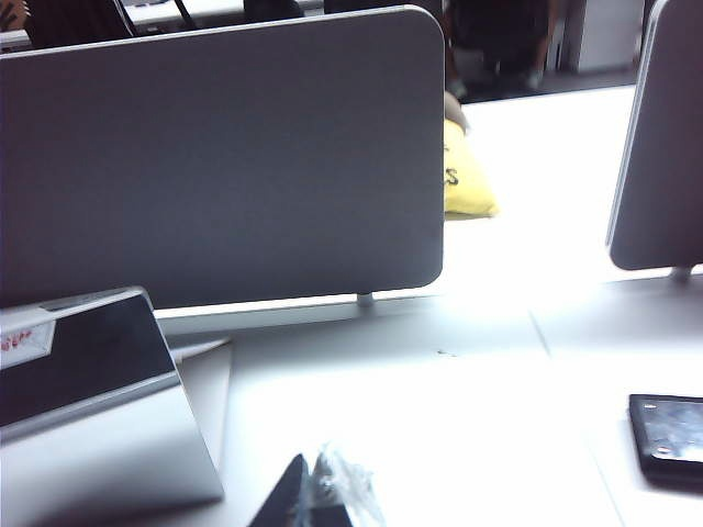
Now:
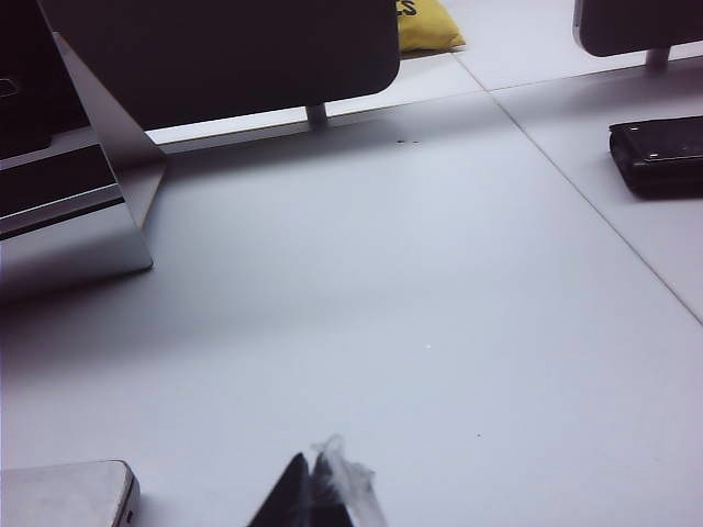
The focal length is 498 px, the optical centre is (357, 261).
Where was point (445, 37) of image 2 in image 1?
[483, 206]
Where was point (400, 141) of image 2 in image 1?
[439, 351]
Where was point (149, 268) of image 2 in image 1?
[221, 499]
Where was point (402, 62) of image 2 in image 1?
[443, 224]
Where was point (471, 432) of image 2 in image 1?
out of view
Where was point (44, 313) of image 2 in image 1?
out of view
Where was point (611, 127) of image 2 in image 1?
[630, 396]
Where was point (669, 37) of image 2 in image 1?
[692, 257]
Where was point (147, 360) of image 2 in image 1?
out of view
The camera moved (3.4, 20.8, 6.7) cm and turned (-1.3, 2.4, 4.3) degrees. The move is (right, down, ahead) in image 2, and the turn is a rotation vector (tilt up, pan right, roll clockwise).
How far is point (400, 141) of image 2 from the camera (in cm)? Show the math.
Match in image 1: (439, 351)
Lens distortion: small
Without the rotation = (439, 351) rotated by (1.3, -2.4, -4.3) degrees = (423, 333)
Shift in y = 333 - 141 = 192 px
Pixels from centre = 333 - 261 = 72 px
Depth = (focal length · move down - pixels from centre · move ahead) / shift = (498 · 20.8 - 72 · 6.7) / 192 = (10358.4 - 482.4) / 192 = 9876 / 192 = 51.4 cm
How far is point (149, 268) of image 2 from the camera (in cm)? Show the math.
Match in image 1: (221, 499)
Lens distortion: small
Without the rotation = (221, 499) rotated by (1.3, -2.4, -4.3) degrees = (218, 498)
Shift in y = 498 - 268 = 230 px
Pixels from centre = 498 - 261 = 237 px
Depth = (focal length · move down - pixels from centre · move ahead) / shift = (498 · 20.8 - 237 · 6.7) / 230 = (10358.4 - 1587.9) / 230 = 8770.5 / 230 = 38.1 cm
